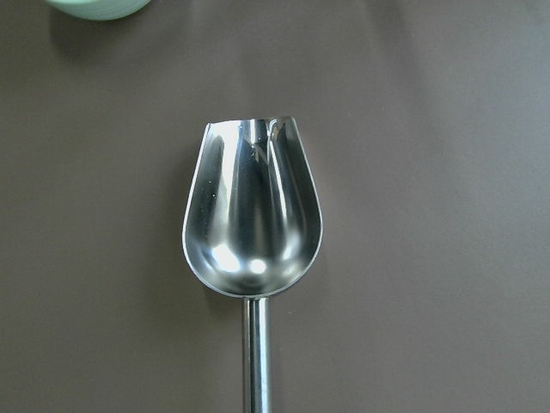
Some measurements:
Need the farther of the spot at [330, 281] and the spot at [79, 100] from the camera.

the spot at [79, 100]

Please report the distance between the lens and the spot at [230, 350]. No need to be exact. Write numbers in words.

thirty centimetres

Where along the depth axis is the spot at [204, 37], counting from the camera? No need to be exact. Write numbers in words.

thirty-five centimetres

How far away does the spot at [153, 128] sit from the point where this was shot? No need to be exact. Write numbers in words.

thirty-four centimetres

